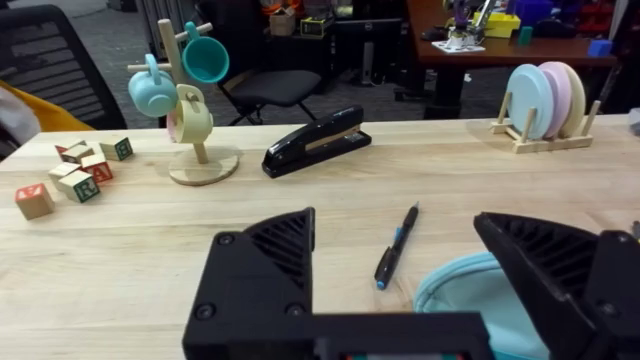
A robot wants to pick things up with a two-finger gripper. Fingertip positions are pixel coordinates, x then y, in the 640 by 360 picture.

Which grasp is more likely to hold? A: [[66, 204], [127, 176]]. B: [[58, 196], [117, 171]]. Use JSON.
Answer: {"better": "B", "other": "off_balance"}

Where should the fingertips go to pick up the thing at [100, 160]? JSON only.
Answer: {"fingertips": [[48, 189], [112, 163]]}

